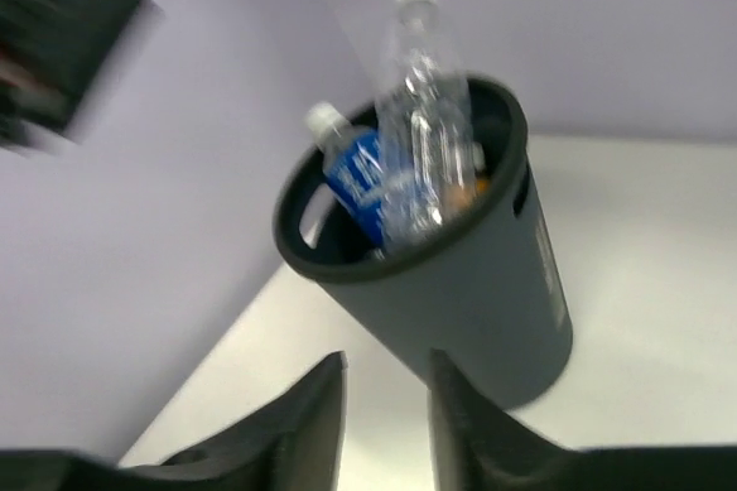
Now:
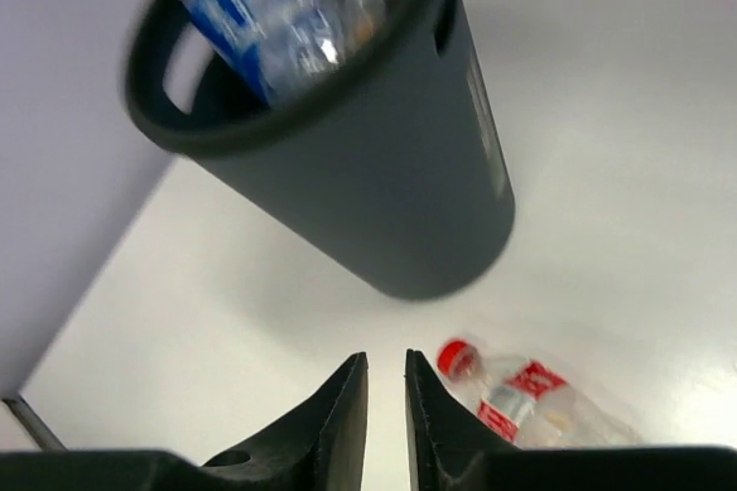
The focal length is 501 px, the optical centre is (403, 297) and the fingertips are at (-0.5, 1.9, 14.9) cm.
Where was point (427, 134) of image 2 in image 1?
[503, 275]
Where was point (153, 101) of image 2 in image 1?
[293, 238]
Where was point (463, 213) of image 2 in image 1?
[529, 338]
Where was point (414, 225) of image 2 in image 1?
[487, 345]
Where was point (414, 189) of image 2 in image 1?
[490, 317]
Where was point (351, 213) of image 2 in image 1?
[437, 334]
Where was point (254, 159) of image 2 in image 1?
[364, 288]
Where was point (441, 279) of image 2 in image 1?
[507, 392]
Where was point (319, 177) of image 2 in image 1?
[416, 304]
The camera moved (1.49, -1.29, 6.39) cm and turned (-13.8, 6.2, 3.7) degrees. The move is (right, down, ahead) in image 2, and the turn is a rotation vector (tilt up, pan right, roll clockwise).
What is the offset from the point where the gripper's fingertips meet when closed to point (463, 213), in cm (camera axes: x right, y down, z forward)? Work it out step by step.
In image 1: (529, 338)
Lens distortion: small
With the camera's turn undone = (529, 338) rotated by (13.8, -6.2, -3.7) degrees = (472, 210)
Disparity in x = 472 - 463 = 9 px, too small to triangulate
Estimated depth: about 32.9 cm
Right of the camera = (x - centre x) * depth / focal length = (463 - 403) * 32.9 / 501 = 3.9 cm
Down from the camera = (y - centre y) * depth / focal length = (213 - 297) * 32.9 / 501 = -5.5 cm
Offset = (right, down, depth) - fingertips = (3.9, -5.5, 32.9) - (-0.5, 1.9, 14.9) = (4.4, -7.4, 18.0) cm
Would the fingertips close on that exact spot? no
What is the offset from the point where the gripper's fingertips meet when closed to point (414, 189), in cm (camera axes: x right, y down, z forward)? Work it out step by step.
In image 1: (490, 317)
Lens distortion: small
With the camera's turn undone = (490, 317) rotated by (13.8, -6.2, -3.7) degrees = (433, 191)
Disparity in x = 433 - 414 = 19 px
Pixels from centre = 433 - 403 = 30 px
Depth = (focal length * move right - pixels from centre * move ahead) / disparity = (501 * 1.49 - 30 * 6.39) / 19 = (746.49 - 191.7) / 19 = 554.79 / 19 = 29.2 cm
Right of the camera = (x - centre x) * depth / focal length = (414 - 403) * 29.2 / 501 = 0.6 cm
Down from the camera = (y - centre y) * depth / focal length = (189 - 297) * 29.2 / 501 = -6.3 cm
Offset = (right, down, depth) - fingertips = (0.6, -6.3, 29.2) - (-0.5, 1.9, 14.9) = (1.1, -8.2, 14.3) cm
Would the fingertips close on that exact spot? no
